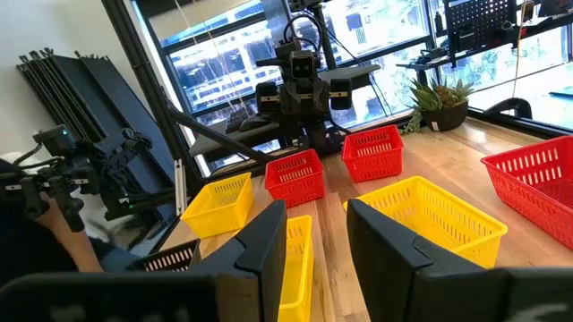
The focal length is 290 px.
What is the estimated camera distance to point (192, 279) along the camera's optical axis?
0.112ft

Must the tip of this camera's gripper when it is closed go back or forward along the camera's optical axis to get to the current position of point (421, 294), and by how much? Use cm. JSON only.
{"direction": "back", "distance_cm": 5.1}

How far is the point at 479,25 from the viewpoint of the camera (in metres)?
2.103

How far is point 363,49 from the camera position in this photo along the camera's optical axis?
336.6 centimetres

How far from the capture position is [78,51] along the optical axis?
8.627 feet

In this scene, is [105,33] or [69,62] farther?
[105,33]

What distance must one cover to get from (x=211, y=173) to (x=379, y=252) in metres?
0.868

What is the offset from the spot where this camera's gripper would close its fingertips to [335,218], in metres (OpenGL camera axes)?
(0.060, -0.072, -0.356)

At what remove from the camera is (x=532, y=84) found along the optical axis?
3050mm

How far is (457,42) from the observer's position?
2.157 m

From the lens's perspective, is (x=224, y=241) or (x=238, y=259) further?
(x=224, y=241)

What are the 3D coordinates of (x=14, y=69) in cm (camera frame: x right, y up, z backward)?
(-199.2, 66.8, -207.0)

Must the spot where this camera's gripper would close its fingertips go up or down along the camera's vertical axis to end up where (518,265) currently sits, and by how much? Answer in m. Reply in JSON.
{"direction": "down", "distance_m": 0.083}

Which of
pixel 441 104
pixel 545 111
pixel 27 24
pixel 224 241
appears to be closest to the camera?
pixel 224 241

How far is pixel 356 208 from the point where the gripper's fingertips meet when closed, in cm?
1.8

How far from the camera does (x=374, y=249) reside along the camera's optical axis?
7.9 centimetres

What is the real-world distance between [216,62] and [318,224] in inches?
129.28

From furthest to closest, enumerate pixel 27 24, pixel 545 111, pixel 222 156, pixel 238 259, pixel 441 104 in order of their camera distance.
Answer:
pixel 545 111 → pixel 27 24 → pixel 222 156 → pixel 441 104 → pixel 238 259

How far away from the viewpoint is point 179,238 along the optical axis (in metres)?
0.569

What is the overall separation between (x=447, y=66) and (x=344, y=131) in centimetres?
193.4

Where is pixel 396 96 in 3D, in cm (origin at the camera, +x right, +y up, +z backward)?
(121.5, 76.6, -336.2)

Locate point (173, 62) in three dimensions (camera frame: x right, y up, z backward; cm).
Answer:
(-138.2, 116.8, -337.3)

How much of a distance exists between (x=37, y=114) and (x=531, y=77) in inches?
179.61

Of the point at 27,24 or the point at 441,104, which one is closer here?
the point at 441,104

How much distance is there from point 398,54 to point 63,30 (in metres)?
3.356

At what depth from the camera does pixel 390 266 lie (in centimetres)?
7.0

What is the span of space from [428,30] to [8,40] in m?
3.835
